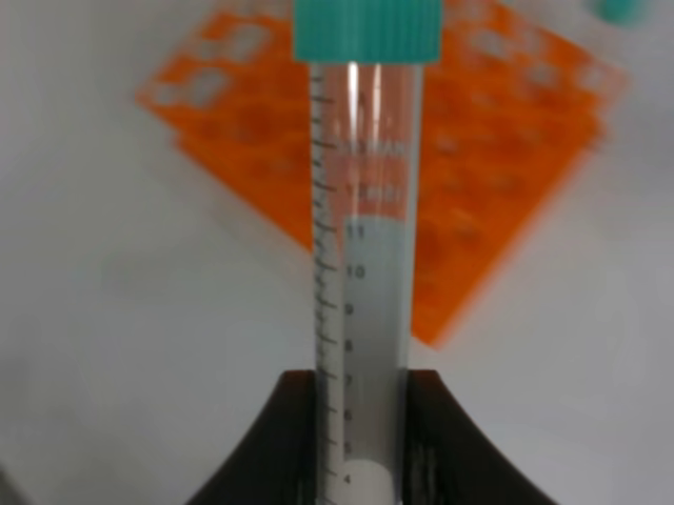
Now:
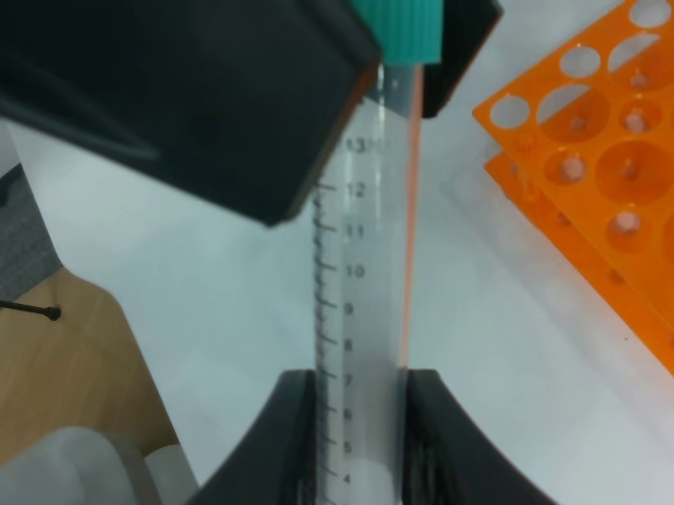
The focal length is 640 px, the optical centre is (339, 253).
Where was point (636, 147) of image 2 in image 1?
[264, 113]
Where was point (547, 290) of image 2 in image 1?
[246, 233]
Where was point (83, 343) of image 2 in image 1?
out of view
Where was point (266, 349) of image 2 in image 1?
[32, 333]
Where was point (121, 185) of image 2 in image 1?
out of view
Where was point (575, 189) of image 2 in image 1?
[226, 148]
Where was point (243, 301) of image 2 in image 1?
[4, 298]
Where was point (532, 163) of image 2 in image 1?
[196, 135]
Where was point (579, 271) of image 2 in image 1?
[263, 213]
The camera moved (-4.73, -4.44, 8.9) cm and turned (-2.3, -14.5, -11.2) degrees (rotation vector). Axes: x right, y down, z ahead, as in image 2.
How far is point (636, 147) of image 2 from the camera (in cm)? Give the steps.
Same point in image 1: (264, 113)
Lens distortion: small
Corrected for the turn = (264, 113) rotated by (2.3, 14.5, 11.2) degrees = (458, 88)
Shift in x = 458 - 636 = -178 px
Pixels from centre = 458 - 339 = 119 px
Depth = (focal length * move right - pixels from centre * move ahead) / shift = (640 * (-4.73) - 119 * 8.9) / (-178) = (-3027.2 - 1059.1) / (-178) = -4086.3 / (-178) = 23.0 cm
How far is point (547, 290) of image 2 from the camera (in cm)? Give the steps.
Same point in image 1: (246, 233)
Lens distortion: small
Corrected for the turn = (246, 233) rotated by (2.3, 14.5, 11.2) degrees = (416, 206)
Shift in x = 416 - 547 = -131 px
Pixels from centre = 416 - 339 = 77 px
Depth = (focal length * move right - pixels from centre * move ahead) / shift = (640 * (-4.73) - 77 * 8.9) / (-131) = (-3027.2 - 685.3) / (-131) = -3712.5 / (-131) = 28.3 cm
